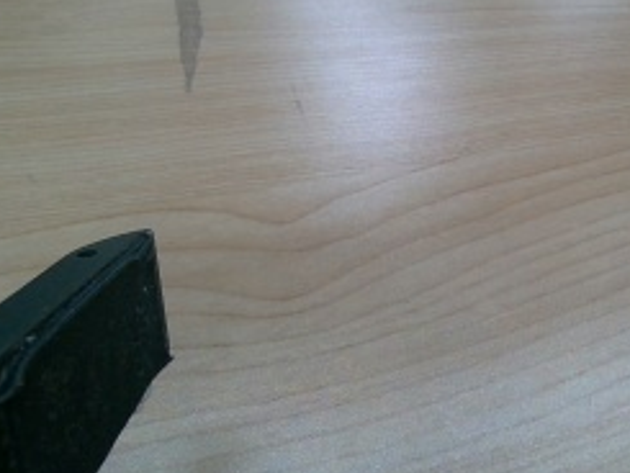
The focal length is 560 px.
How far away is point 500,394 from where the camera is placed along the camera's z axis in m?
0.127

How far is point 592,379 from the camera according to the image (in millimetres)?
128

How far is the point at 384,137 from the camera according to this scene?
0.185 metres

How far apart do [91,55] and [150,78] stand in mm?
28

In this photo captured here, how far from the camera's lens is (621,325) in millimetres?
138

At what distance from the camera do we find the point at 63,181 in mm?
175

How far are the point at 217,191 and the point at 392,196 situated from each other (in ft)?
0.171

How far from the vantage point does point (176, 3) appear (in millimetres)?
240

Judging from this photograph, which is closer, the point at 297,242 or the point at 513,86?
the point at 297,242

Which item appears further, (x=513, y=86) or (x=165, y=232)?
(x=513, y=86)

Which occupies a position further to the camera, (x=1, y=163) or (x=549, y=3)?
(x=549, y=3)

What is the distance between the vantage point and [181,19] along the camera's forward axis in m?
0.232

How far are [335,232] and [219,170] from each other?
0.043 metres

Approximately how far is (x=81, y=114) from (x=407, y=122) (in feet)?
0.357

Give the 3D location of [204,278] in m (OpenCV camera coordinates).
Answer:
(-0.029, 0.011, 0.152)

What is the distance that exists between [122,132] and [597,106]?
166 millimetres

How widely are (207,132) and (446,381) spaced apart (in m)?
0.112

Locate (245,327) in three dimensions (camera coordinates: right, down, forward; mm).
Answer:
(-17, 23, 142)

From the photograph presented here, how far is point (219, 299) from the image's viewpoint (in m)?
0.147

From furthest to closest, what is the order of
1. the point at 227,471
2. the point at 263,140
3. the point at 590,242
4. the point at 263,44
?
1. the point at 263,44
2. the point at 263,140
3. the point at 590,242
4. the point at 227,471

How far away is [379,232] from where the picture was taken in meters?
0.159

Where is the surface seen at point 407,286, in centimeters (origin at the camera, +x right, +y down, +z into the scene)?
(2.5, 1.3, 14.8)

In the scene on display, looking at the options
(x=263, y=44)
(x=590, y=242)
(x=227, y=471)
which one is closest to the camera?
(x=227, y=471)
